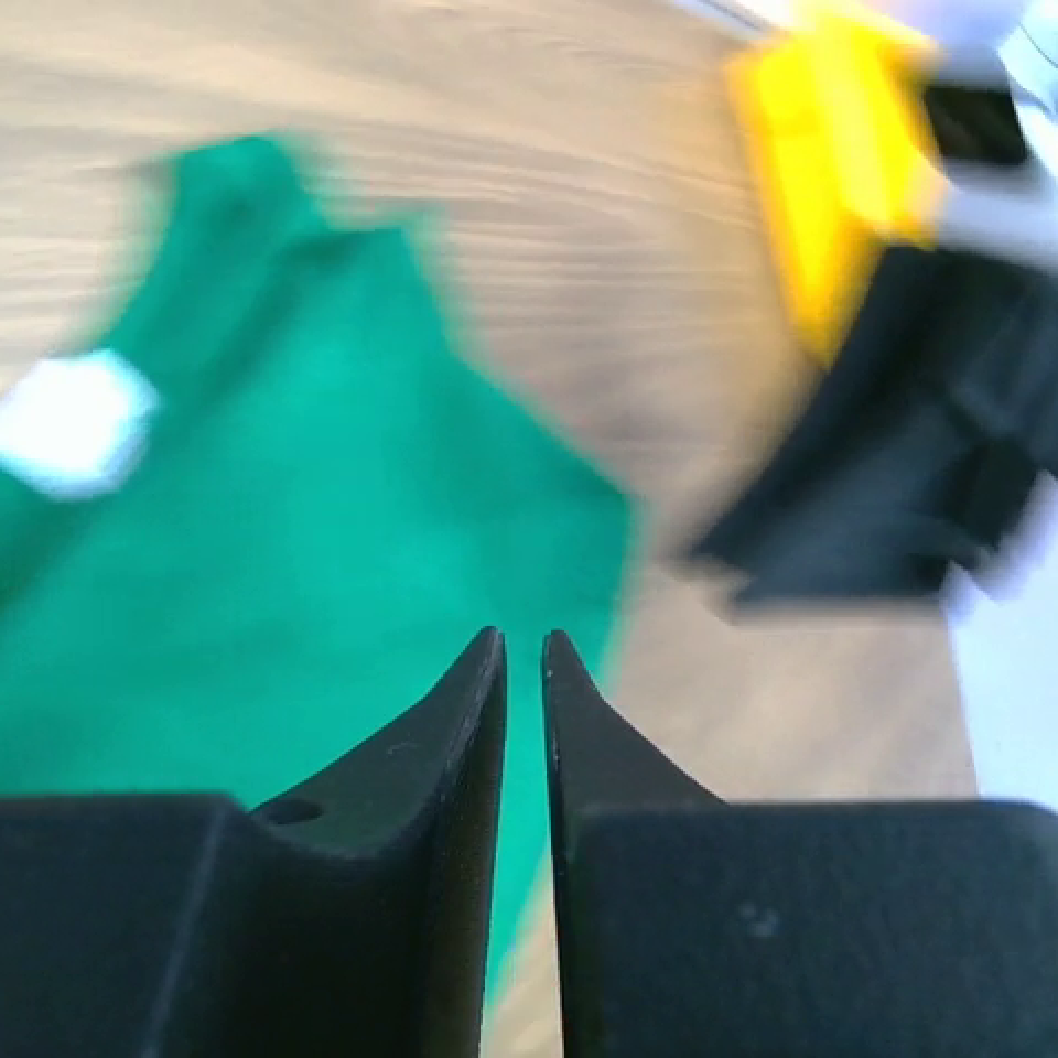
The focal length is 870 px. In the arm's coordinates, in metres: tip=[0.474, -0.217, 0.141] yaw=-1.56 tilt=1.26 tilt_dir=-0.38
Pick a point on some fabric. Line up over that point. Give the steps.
Fabric: at (338, 505)
Going straight down, the gripper lands at: (177, 662)
Error right in the picture ≈ 0.049 m
Error up in the picture ≈ 0.051 m
Picture right, in the arm's axes = (cos(yaw), sin(yaw)) = (cos(-1.56), sin(-1.56)) = (0.011, -1.000)
Picture up, in the arm's axes = (-sin(yaw), cos(yaw)) = (1.000, 0.011)
Move = error right · picture right + error up · picture up = 0.049 · (0.011, -1.000) + 0.051 · (1.000, 0.011) = (0.052, -0.048) m
New position = tip + move = (0.474, -0.217) + (0.052, -0.048) = (0.526, -0.265) m
Distance to move = √(0.052² + (-0.048)²) = 0.071 m
Lined up to begin with (within 0.02 m)? 0.071 ≥ 0.02, so no
